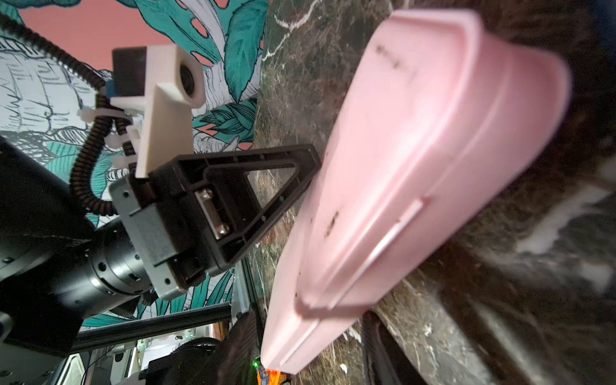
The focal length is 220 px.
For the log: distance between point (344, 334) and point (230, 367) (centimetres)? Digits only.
11.6

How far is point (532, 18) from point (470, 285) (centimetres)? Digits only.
8.7

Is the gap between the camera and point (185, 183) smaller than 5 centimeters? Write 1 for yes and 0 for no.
0

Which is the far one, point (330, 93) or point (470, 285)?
point (330, 93)

